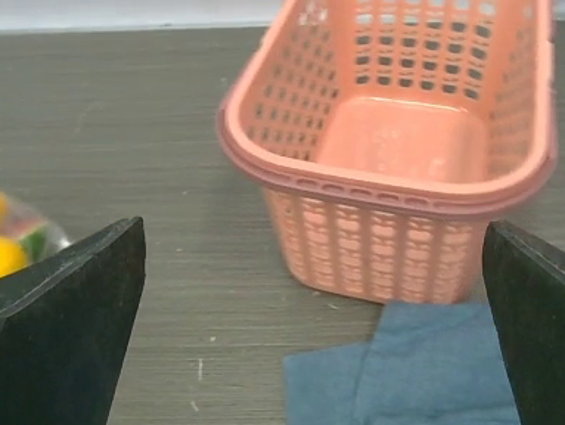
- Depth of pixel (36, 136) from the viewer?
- 0.613 metres
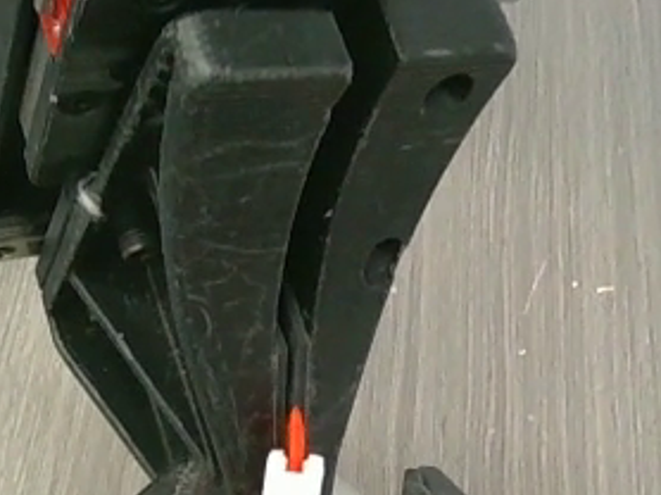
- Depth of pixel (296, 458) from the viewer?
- 0.162 metres
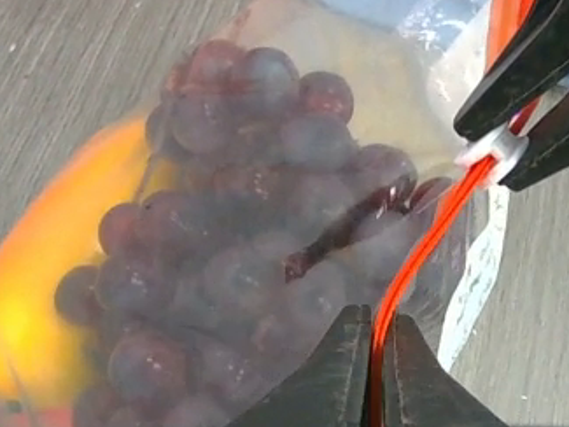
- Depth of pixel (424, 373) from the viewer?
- 0.101 metres
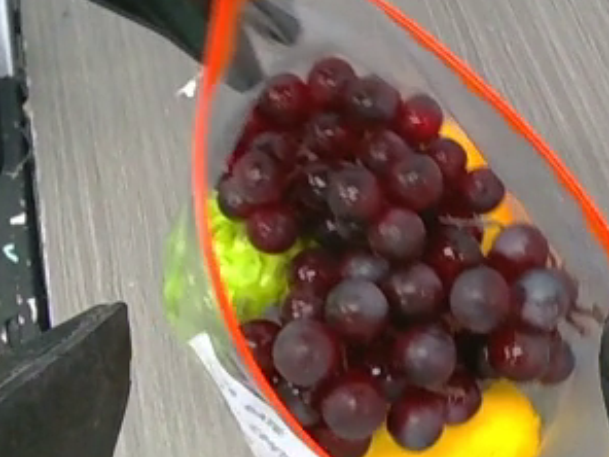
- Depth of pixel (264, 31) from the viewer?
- 0.228 metres
